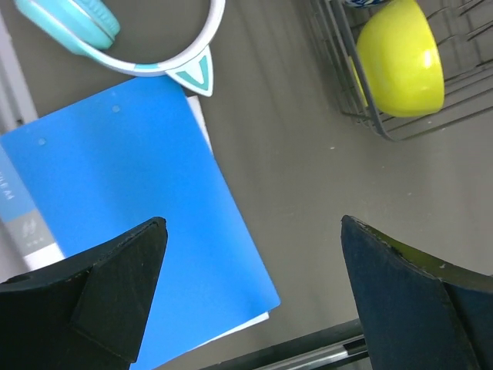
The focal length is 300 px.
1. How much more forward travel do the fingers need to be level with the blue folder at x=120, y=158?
15.5 centimetres.
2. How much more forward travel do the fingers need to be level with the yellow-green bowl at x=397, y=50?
15.6 centimetres.
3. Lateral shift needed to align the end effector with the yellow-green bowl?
Right by 11.6 centimetres.
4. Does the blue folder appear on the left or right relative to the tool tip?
Left.
